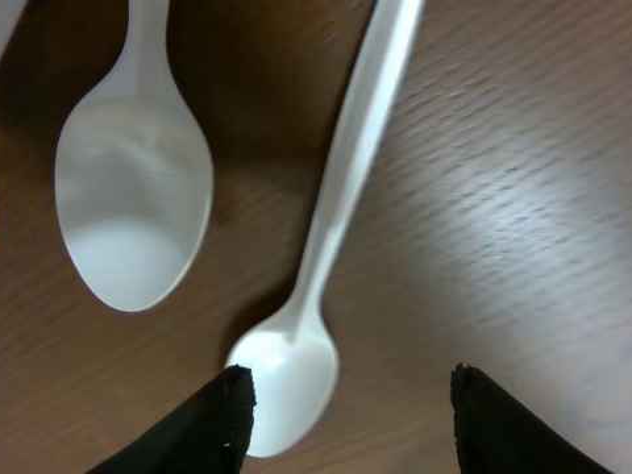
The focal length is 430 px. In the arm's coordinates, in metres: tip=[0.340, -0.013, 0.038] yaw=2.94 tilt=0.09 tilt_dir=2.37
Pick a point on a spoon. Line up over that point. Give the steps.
Spoon: pixel (132, 158)
Going straight down, the gripper lands at: (332, 273)
Error right in the image ~ -0.053 m
Error up in the image ~ 0.039 m
Image right, in the arm's axes = (cos(yaw), sin(yaw)) = (cos(2.94), sin(2.94)) = (-0.980, 0.200)
Image up, in the arm's axes = (-sin(yaw), cos(yaw)) = (-0.200, -0.980)
Move = error right * image right + error up * image up = -0.053 * (-0.980, 0.200) + 0.039 * (-0.200, -0.980) = (0.044, -0.049) m
Goal = tip + move = (0.340, -0.013) + (0.044, -0.049) = (0.384, -0.062) m
Length of the move = sqrt(0.044**2 + (-0.049)**2) = 0.066 m
Lined up already (within 0.02 m)? 0.066 >= 0.02, so no
